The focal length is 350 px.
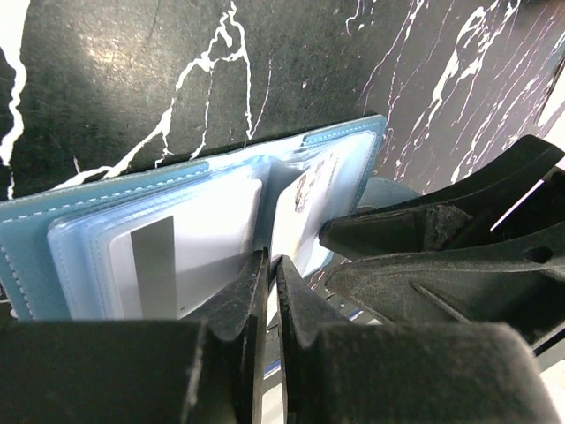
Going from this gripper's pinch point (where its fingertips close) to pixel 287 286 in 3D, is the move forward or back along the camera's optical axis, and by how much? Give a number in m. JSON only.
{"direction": "back", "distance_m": 0.048}

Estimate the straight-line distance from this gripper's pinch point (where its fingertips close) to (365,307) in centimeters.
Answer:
4.6

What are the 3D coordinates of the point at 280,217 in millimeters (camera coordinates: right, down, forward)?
(2, 1, 133)

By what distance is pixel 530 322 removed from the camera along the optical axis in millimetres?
138

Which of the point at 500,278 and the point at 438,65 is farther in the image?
the point at 438,65

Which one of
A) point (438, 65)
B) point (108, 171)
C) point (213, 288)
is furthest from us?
point (438, 65)

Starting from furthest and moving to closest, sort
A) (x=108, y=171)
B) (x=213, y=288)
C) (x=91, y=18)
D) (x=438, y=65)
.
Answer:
(x=438, y=65) → (x=213, y=288) → (x=108, y=171) → (x=91, y=18)

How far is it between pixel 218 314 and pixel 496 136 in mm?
376

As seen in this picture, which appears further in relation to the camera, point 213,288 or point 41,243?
point 213,288

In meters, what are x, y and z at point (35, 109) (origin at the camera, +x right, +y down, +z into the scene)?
(-0.050, -0.022, 0.071)

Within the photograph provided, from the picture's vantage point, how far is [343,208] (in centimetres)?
18.7

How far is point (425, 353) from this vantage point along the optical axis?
32 mm

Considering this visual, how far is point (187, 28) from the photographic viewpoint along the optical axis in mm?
82

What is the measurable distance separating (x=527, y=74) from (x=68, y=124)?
0.354 m

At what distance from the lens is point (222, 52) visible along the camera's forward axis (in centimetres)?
9.2

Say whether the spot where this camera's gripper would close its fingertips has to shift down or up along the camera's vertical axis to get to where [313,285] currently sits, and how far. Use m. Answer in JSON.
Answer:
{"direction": "down", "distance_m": 0.032}

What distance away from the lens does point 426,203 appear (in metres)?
0.181

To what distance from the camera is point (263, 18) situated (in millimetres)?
94

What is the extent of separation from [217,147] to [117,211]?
0.037m

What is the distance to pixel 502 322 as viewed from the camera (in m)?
0.144

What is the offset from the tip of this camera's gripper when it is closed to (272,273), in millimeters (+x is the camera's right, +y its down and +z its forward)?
(0, 4, -12)

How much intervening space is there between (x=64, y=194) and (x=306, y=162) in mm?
82

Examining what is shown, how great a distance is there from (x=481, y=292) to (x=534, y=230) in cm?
5.1

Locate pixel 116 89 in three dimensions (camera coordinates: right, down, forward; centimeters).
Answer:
(-3.7, -2.9, 7.9)

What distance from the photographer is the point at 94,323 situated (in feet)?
0.110

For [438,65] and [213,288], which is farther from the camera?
[438,65]

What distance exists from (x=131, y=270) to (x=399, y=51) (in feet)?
0.442
